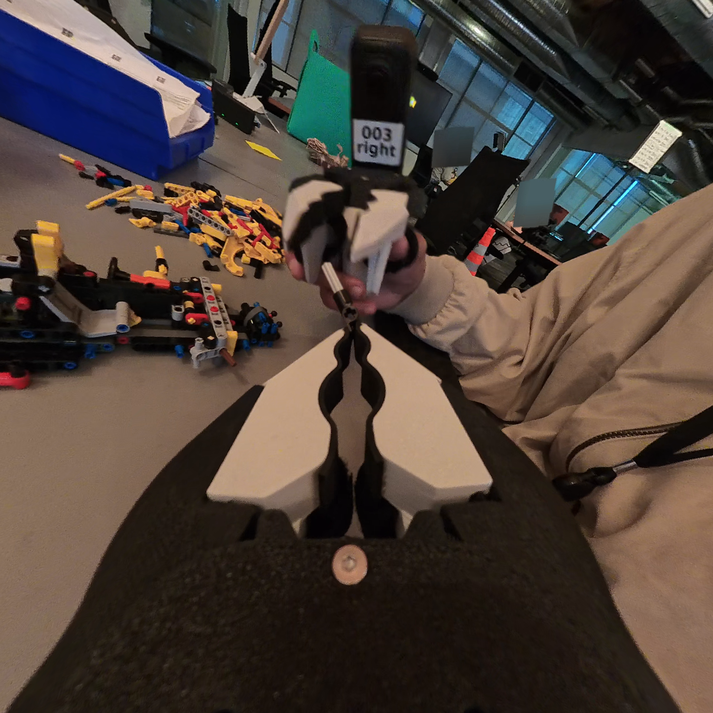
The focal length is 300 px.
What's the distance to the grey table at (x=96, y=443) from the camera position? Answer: 16.0 centimeters.
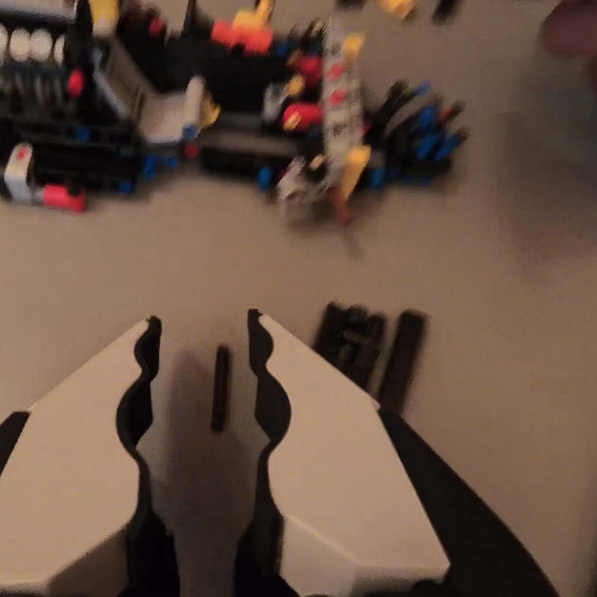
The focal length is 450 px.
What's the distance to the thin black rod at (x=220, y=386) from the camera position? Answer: 15.9 centimeters.
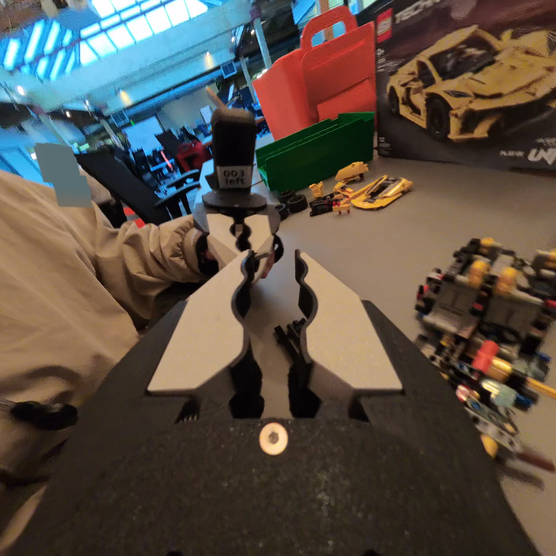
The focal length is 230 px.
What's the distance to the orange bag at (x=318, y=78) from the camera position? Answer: 65.6 centimeters.
